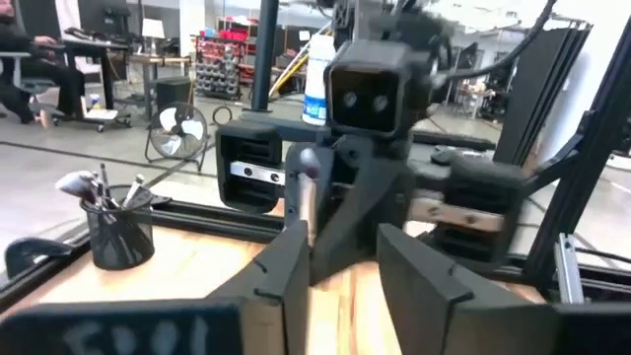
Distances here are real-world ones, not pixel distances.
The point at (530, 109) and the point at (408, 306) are 4108 mm apart.
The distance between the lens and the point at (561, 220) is 490 mm.
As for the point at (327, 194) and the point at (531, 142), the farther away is the point at (531, 142).
